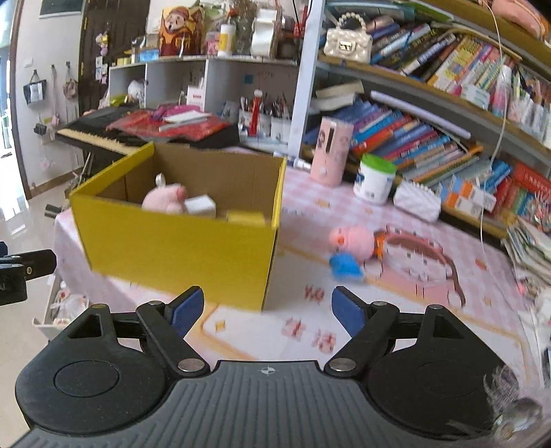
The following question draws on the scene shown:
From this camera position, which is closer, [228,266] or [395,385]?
[395,385]

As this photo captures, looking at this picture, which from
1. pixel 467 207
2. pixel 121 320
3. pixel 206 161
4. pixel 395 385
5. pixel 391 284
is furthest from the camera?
pixel 467 207

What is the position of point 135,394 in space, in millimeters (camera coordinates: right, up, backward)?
(-28, -36, -42)

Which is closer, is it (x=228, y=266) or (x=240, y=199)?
(x=228, y=266)

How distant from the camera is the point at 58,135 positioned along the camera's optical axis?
89.5 centimetres

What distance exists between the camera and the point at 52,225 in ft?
4.742

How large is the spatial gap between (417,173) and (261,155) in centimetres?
51.9

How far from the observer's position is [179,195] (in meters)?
0.345

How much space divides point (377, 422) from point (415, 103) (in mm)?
808

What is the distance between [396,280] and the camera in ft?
1.210

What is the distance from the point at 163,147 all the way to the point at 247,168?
0.155 m

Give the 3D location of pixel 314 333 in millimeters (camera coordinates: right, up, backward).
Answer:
(55, -121, -275)

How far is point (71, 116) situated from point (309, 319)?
278.6 cm

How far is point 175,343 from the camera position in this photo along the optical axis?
0.065 metres

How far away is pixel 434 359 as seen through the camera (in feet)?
0.166

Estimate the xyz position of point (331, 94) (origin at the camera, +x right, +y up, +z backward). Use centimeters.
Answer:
(19.0, 38.5, -65.3)

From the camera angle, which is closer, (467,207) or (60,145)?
(467,207)

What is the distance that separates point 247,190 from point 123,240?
0.237 metres

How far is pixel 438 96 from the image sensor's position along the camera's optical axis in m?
0.515

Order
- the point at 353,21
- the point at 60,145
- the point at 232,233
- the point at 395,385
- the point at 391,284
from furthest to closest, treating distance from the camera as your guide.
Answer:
the point at 60,145 → the point at 353,21 → the point at 391,284 → the point at 232,233 → the point at 395,385

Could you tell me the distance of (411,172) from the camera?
66.2cm

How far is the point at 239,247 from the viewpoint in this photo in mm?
239

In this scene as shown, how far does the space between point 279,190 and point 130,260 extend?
194 mm
